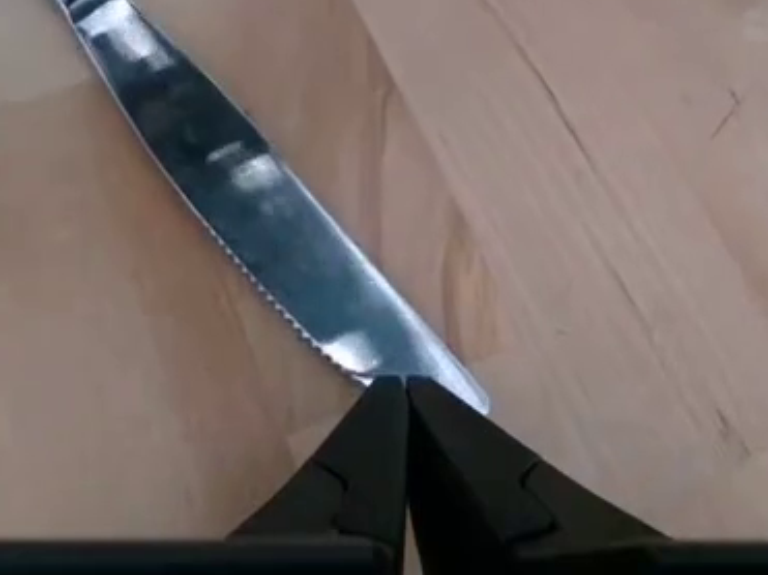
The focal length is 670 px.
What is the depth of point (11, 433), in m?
0.108
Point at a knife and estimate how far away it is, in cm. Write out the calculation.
Pixel: (290, 249)
Opposite edges: (191, 207), (266, 142)
Span in pixels = √((266 - 191)² + (207 - 142)²) = 99 px
Physical span ≈ 1.9 cm
Depth = focal length · physical span / span in pixels = 670 · 1.9 / 99 = 12.9 cm
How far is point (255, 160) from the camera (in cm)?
12.4
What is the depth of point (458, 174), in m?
0.129
